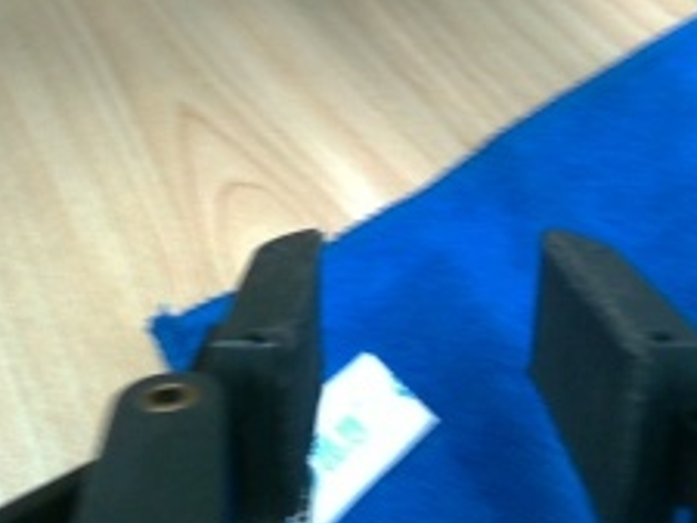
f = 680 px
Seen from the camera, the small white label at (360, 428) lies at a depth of 141 mm.
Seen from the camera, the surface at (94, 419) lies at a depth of 151 mm.
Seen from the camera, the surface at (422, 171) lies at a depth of 171 mm.
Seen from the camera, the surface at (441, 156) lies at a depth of 172 mm.
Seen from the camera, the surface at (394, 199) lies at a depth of 168 mm.
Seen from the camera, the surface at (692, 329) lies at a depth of 72 mm.
